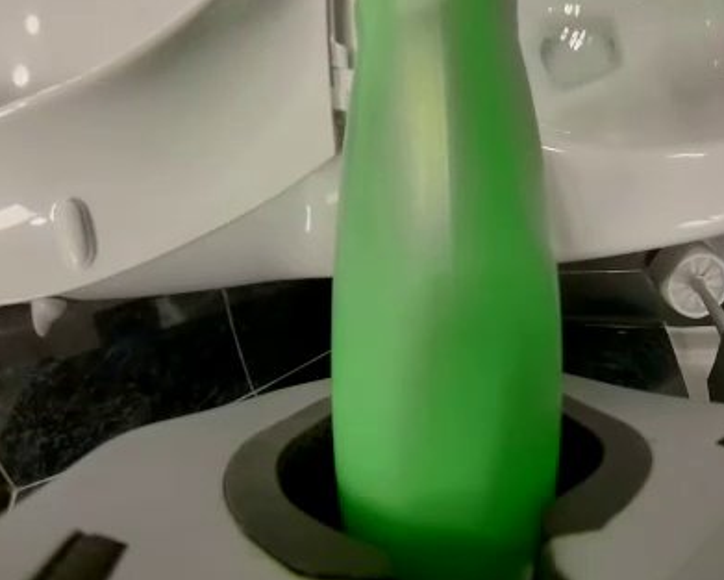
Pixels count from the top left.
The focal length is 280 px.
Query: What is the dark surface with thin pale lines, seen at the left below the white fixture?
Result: A tiled floor
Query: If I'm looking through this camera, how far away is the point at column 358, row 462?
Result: 2.5 inches.
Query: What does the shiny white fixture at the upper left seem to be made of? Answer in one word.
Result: Ceramic
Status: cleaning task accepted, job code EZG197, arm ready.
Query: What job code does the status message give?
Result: The job code is EZG197.
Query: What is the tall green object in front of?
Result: It is in front of white, glossy bathroom fixtures.
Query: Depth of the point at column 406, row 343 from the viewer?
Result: 2.1 inches.
